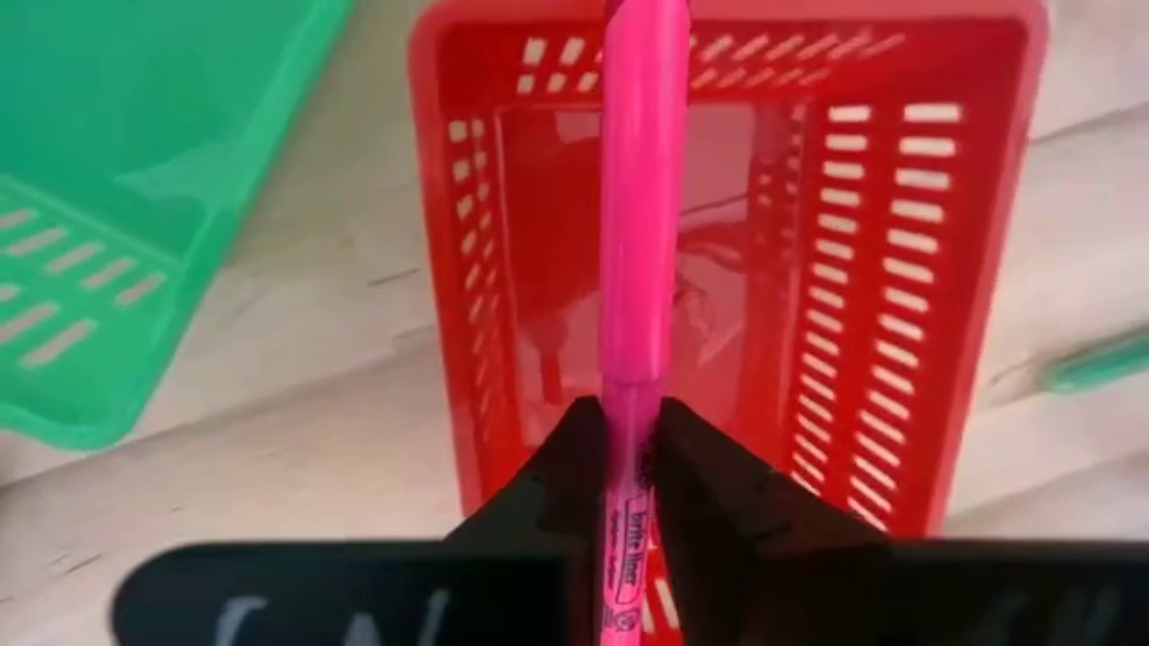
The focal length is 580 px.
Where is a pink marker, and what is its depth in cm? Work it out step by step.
Position in the image: (629, 286)
Opposite edges: (601, 322), (668, 323)
Apparent size = √((668 - 601)² + (323 - 322)²) = 67 px
True size ≈ 1.0 cm
Depth = focal length × true size / apparent size = 580 × 1.0 / 67 = 8.7 cm
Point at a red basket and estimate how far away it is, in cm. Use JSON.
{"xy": [864, 97], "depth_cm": 13.9}
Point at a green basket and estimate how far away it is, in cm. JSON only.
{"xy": [153, 92], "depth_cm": 13.2}
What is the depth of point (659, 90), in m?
0.076
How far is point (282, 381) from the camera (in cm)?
16.1
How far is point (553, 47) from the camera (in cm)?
10.3
